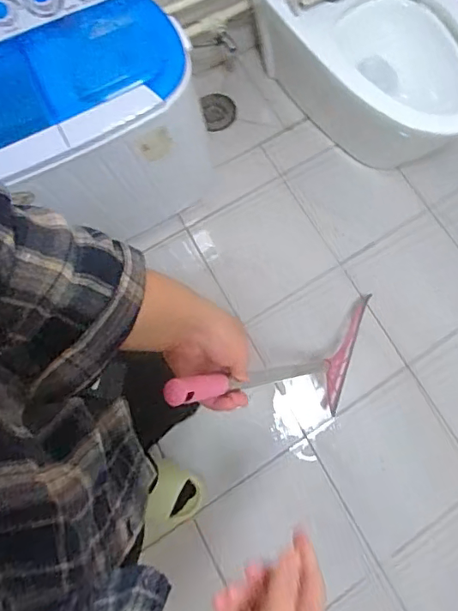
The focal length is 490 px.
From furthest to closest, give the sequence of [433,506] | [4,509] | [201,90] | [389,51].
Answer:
1. [201,90]
2. [433,506]
3. [389,51]
4. [4,509]

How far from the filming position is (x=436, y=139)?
120.6cm

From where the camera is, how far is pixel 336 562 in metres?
1.283

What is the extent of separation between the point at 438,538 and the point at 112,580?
1.121 meters

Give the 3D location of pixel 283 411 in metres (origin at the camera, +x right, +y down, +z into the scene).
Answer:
(0.154, 0.260, 1.369)

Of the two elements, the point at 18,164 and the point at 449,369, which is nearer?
the point at 18,164

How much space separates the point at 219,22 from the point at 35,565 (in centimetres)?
124.2

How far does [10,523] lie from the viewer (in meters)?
0.285

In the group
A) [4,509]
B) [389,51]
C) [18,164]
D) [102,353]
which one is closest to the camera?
[4,509]

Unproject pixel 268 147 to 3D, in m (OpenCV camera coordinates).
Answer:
(0.122, -0.481, 1.400)

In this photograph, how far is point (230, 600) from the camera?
447 mm

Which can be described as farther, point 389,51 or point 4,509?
point 389,51

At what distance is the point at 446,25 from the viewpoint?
102.5 centimetres

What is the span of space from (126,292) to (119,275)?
0.014 metres

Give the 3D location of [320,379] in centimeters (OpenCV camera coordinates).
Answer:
(25.5, 18.3, 136.4)

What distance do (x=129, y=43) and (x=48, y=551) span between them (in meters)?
0.811

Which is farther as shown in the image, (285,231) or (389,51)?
(285,231)

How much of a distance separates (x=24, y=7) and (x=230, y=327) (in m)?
0.755

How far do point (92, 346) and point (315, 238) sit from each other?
1.042 m

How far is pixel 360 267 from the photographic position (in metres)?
1.319

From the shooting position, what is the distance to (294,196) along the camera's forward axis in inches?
53.88

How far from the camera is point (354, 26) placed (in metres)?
1.103

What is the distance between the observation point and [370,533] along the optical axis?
4.188 ft
